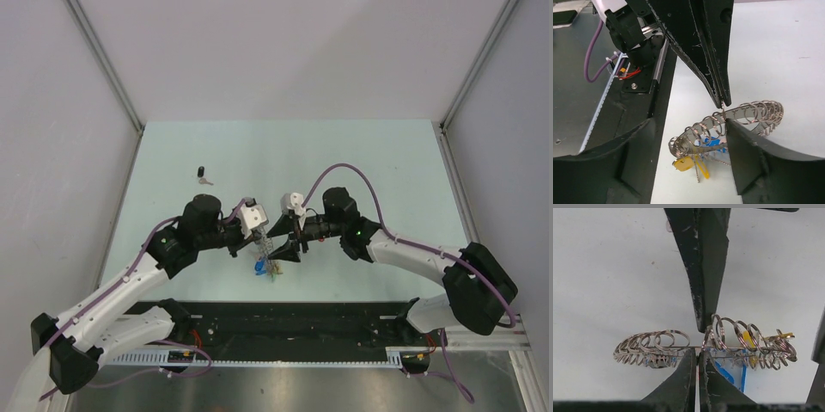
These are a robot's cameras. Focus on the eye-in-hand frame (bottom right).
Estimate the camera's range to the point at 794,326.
About 12.5 in
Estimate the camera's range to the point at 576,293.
About 15.1 in
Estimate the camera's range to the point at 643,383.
About 13.1 in
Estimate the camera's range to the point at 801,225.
About 13.6 in
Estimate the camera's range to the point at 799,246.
About 13.3 in
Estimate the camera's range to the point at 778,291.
About 13.0 in
